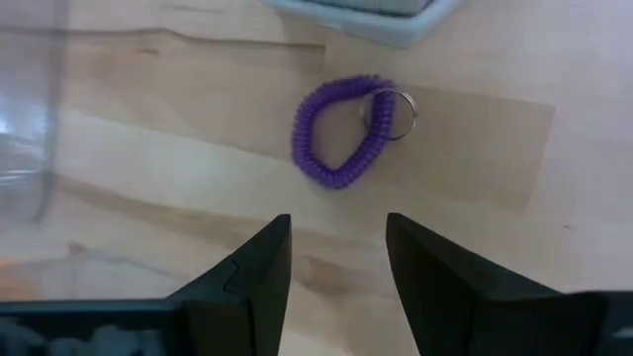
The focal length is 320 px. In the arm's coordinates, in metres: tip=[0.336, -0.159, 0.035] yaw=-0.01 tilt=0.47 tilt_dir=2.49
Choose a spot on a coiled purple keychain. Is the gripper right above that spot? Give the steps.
Coiled purple keychain: at (343, 133)
Where the gripper would land: (373, 211)
Offset right in the picture ≈ -0.014 m
Offset up in the picture ≈ 0.035 m
Picture right, in the arm's axes = (cos(yaw), sin(yaw)) = (cos(-0.01), sin(-0.01)) = (1.000, -0.010)
Picture up, in the arm's axes = (-sin(yaw), cos(yaw)) = (0.010, 1.000)
Move = offset right × picture right + offset up × picture up = -0.014 × (1.000, -0.010) + 0.035 × (0.010, 1.000) = (-0.014, 0.035) m
Goal = tip + move = (0.336, -0.159) + (-0.014, 0.035) = (0.322, -0.124) m
Distance to move = √((-0.014)² + 0.035²) = 0.038 m
Lined up (within 0.02 m)? 0.038 ≥ 0.02, so no
